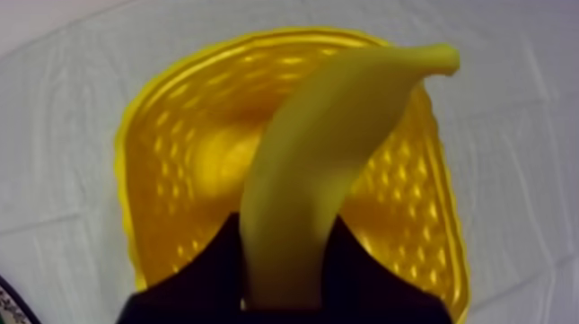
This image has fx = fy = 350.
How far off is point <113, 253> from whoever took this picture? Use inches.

Depth: 10.6 in.

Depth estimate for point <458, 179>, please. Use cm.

It's 28.5 cm away.

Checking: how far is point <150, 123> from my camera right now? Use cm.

About 18.4 cm.

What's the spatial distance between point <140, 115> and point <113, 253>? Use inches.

I get 6.3 in.

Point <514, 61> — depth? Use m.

Roughly 0.301 m.

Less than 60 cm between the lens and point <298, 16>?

Yes.

